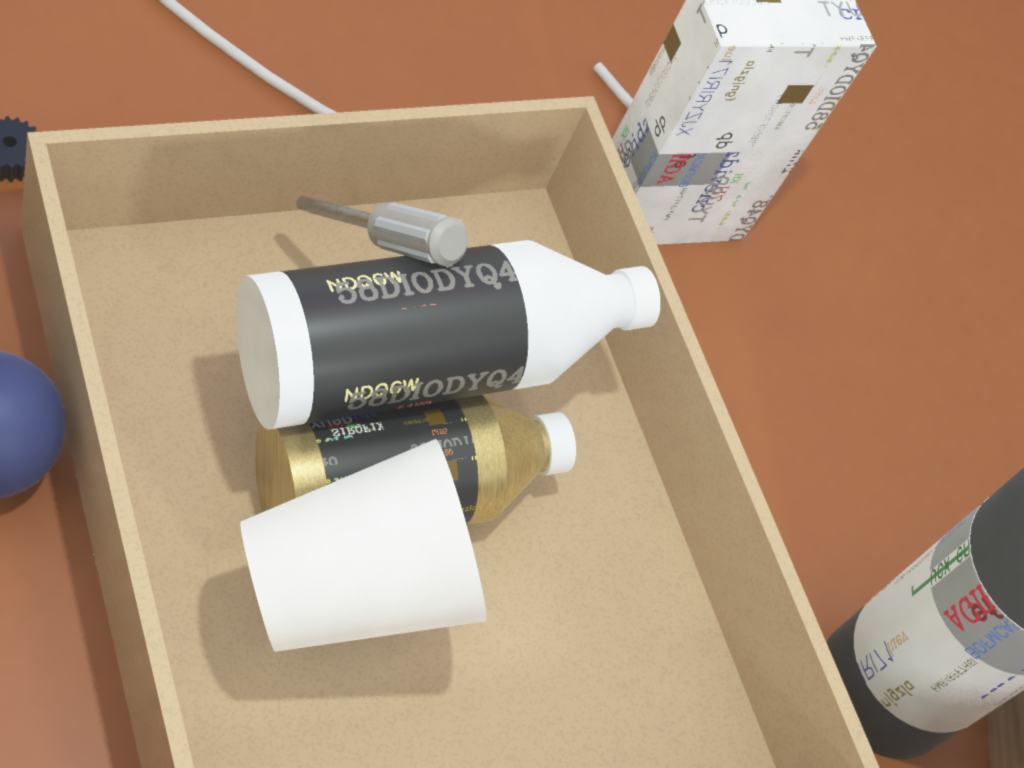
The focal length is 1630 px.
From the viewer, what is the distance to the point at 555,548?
817mm

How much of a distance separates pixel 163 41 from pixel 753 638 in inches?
18.20

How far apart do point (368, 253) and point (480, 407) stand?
14.8cm

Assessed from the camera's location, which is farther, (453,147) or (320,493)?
(453,147)

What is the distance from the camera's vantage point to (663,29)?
104.2 centimetres

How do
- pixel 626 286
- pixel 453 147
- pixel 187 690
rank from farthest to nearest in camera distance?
pixel 453 147 > pixel 626 286 > pixel 187 690

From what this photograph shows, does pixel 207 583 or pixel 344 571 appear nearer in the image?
pixel 344 571

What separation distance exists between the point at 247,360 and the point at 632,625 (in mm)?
231

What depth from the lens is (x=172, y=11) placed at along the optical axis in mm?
927

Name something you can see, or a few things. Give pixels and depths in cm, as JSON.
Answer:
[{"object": "bottle", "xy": [425, 329], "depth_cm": 72.1}, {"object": "box", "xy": [734, 109], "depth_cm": 84.5}]

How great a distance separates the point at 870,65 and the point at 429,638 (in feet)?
1.75

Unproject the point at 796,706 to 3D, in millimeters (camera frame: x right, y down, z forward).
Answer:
(134, 151, 765)

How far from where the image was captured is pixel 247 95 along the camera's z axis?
91.4 centimetres

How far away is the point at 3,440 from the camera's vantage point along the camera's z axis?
700mm

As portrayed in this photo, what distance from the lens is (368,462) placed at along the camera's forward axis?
73.8 centimetres

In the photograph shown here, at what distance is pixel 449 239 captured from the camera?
0.73m

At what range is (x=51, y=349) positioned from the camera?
0.79 meters

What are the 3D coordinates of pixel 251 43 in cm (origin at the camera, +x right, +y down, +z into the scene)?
(-14.9, -19.5, 93.5)
